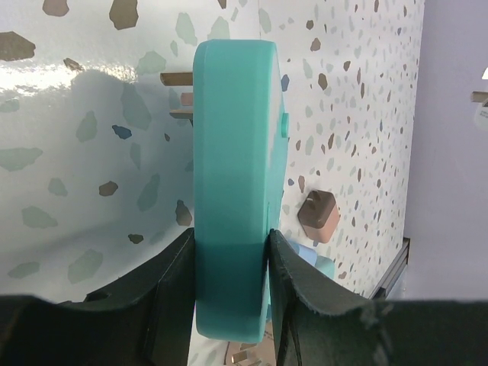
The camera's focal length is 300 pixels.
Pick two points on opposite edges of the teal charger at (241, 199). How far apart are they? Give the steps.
True span ≈ 12.5 cm
Endpoints: (240, 40), (242, 341)
Span in pixels = √((242 - 240)² + (341 - 40)²) = 301 px
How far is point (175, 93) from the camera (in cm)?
18.3
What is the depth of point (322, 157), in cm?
34.0
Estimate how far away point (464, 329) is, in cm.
3.0
